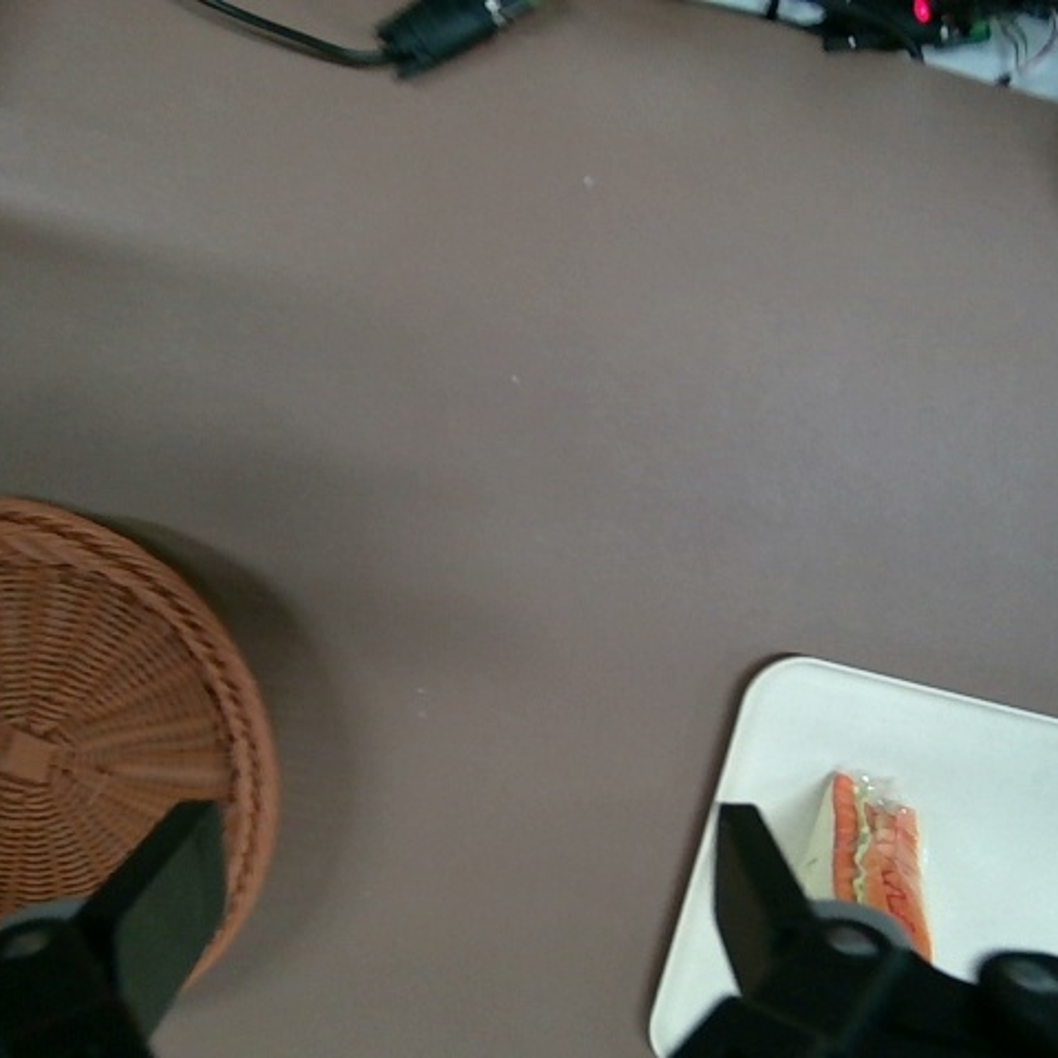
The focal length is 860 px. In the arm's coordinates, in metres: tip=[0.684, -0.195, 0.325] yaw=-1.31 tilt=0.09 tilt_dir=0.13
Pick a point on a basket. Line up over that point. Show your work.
Basket: at (36, 688)
Spot straight below the gripper: (508, 589)
Gap right in the picture ≈ -0.260 m
Gap up in the picture ≈ -0.050 m
Picture right, in the arm's axes = (cos(yaw), sin(yaw)) = (cos(-1.31), sin(-1.31)) = (0.258, -0.966)
Picture up, in the arm's axes = (-sin(yaw), cos(yaw)) = (0.966, 0.258)
Move = gap right · picture right + gap up · picture up = -0.260 · (0.258, -0.966) + (-0.050) · (0.966, 0.258) = (-0.115, 0.238) m
Goal = tip + move = (0.684, -0.195) + (-0.115, 0.238) = (0.569, 0.043) m
Length of the move = √((-0.115)² + 0.238²) = 0.264 m
Lined up to begin with (within 0.02 m)? 0.264 ≥ 0.02, so no
